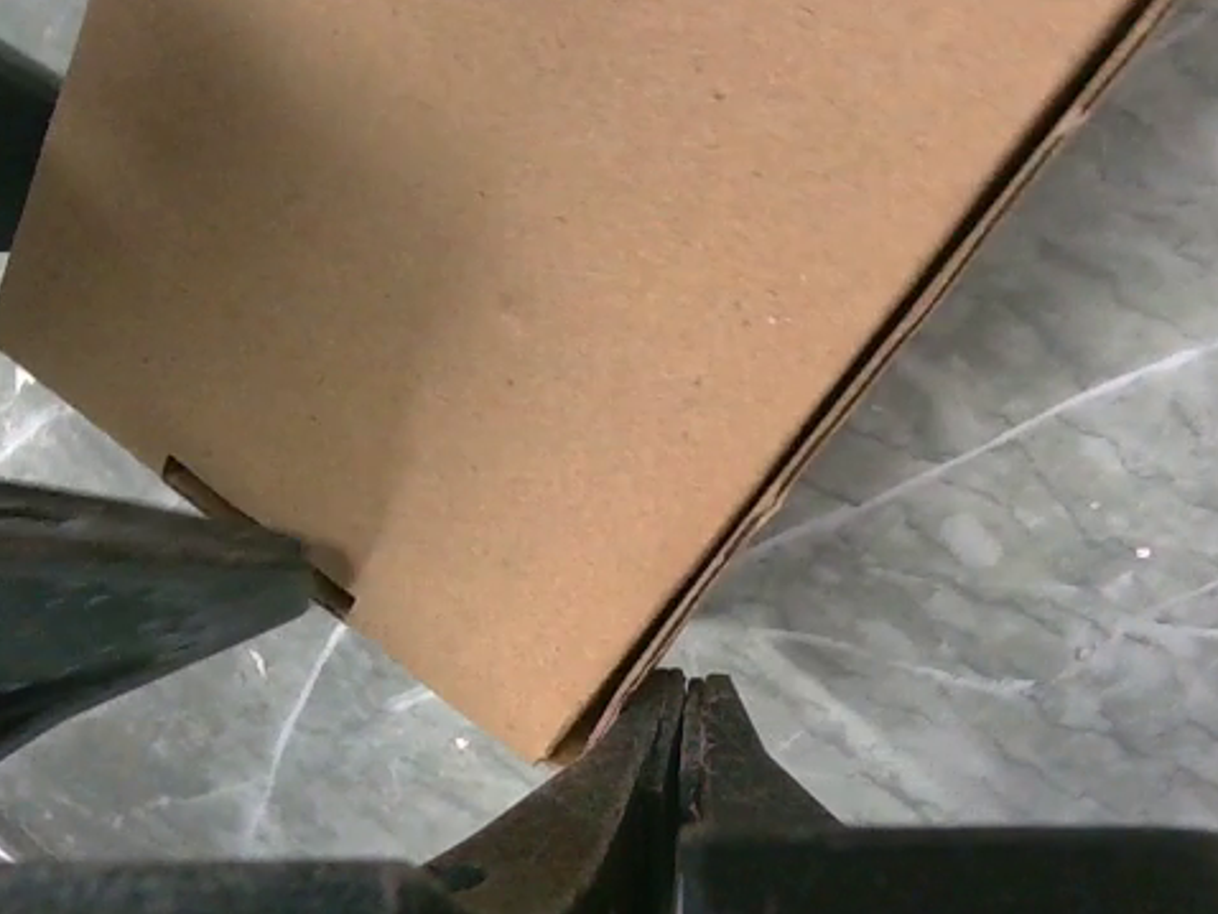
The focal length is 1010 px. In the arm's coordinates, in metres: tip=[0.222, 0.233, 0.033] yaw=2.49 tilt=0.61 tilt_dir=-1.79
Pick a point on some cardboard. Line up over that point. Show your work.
Cardboard: pixel (490, 278)
Spot straight below the gripper: (748, 625)
Offset right in the image ≈ -0.013 m
Offset up in the image ≈ 0.059 m
Image right, in the arm's axes = (cos(yaw), sin(yaw)) = (cos(2.49), sin(2.49)) = (-0.795, 0.606)
Image up, in the arm's axes = (-sin(yaw), cos(yaw)) = (-0.606, -0.795)
Move = offset right × image right + offset up × image up = -0.013 × (-0.795, 0.606) + 0.059 × (-0.606, -0.795) = (-0.025, -0.055) m
New position = tip + move = (0.222, 0.233) + (-0.025, -0.055) = (0.197, 0.178) m
Distance to move = √((-0.025)² + (-0.055)²) = 0.060 m
Lined up before the move (within 0.02 m)? 0.060 ≥ 0.02, so no
